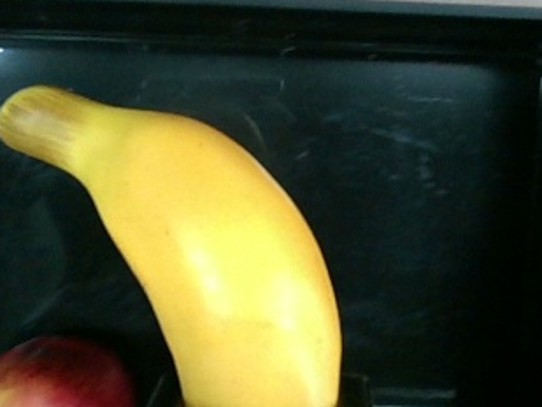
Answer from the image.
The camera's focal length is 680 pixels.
pixel column 320, row 304 or pixel column 404, row 274 farther away - Pixel column 404, row 274.
the banana at column 232, row 314 distance from viewpoint - 13.9 centimetres.
pixel column 320, row 304 ↔ the banana at column 232, row 314 distance - 2.0 centimetres.
distance between pixel column 369, row 264 and pixel column 404, row 274 - 1.8 centimetres.
depth at pixel column 369, row 264 - 32.2 centimetres.
pixel column 307, row 251 to pixel column 37, row 16 dist - 15.8 centimetres.
pixel column 358, row 128 ↔ pixel column 299, row 144 distance - 2.8 centimetres.
